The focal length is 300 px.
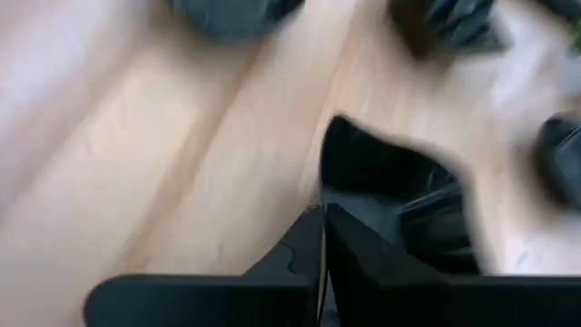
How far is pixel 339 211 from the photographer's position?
3.90 inches

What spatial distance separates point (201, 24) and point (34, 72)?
0.076 m

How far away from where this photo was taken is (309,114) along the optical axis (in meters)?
0.165

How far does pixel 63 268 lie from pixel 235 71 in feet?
0.373

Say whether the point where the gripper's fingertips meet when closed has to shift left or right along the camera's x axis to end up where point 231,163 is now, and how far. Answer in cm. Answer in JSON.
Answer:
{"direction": "left", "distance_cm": 3.8}

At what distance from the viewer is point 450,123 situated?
0.703 feet

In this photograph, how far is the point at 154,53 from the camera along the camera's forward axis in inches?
5.61

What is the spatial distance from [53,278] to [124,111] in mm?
68

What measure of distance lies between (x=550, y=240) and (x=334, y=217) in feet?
0.687

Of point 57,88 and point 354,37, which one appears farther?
point 354,37

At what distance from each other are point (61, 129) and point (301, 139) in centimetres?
10.5

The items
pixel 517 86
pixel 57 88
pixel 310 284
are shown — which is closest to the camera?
pixel 310 284

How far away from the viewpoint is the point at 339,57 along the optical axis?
0.195 metres

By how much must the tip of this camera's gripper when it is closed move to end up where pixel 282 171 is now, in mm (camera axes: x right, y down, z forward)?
(-15, -16, 36)

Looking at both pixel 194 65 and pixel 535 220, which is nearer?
pixel 194 65

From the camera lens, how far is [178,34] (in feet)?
0.499

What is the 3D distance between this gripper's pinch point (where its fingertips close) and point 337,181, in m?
0.043

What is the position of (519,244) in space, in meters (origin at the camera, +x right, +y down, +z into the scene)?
(0.151, 0.053, 0.193)

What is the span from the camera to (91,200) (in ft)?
0.356

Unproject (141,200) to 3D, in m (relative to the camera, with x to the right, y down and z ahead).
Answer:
(-0.059, 0.014, 0.115)

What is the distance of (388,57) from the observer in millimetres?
216

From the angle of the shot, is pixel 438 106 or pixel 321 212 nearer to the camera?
pixel 321 212

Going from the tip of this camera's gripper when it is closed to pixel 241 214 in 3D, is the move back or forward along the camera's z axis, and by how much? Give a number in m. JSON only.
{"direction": "forward", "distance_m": 0.020}

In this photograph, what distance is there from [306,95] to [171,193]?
9.2 centimetres

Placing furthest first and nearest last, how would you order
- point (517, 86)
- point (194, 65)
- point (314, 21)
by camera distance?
point (517, 86) → point (314, 21) → point (194, 65)

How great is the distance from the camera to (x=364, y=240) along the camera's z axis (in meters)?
0.075

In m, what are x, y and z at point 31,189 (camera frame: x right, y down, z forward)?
(-0.092, 0.008, 0.103)
